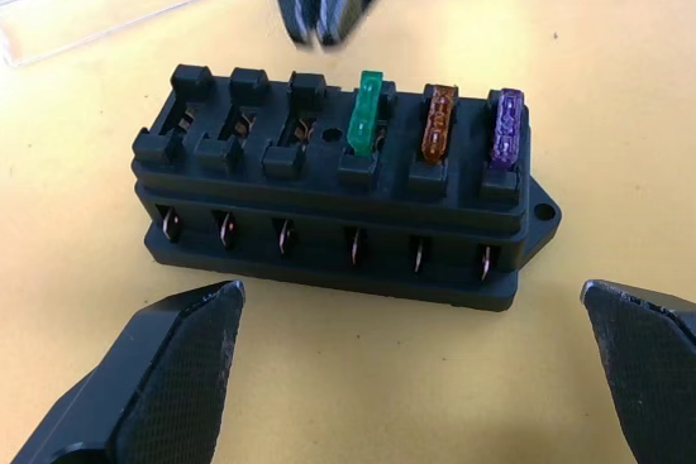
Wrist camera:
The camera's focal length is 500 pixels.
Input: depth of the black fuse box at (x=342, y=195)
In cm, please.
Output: 10.6
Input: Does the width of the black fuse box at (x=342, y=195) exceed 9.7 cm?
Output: No.
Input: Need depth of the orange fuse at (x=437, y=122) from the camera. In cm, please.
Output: 10.7
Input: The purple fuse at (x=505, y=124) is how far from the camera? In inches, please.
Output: 4.1
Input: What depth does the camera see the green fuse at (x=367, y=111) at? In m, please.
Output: 0.108
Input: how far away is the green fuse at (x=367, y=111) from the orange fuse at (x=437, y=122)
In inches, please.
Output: 0.6
